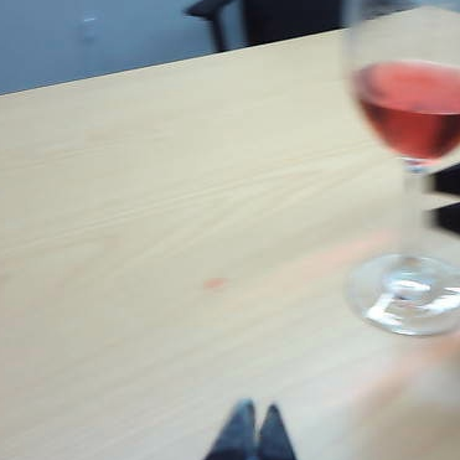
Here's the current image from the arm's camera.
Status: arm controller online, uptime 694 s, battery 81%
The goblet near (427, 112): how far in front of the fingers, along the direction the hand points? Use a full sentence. Only counting the approach direction, the goblet near (427, 112) is forward of the fingertip plane by 160 millimetres.
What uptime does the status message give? The status message gives an uptime of 694 s.
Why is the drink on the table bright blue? It isn't blue; it's pinkish red.
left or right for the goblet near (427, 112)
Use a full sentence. Horizontally, the goblet near (427, 112) is offset from the gripper to the right.
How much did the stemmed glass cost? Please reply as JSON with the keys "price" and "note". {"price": null, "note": "The photo can't show what the glass cost."}
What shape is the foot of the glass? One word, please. Round
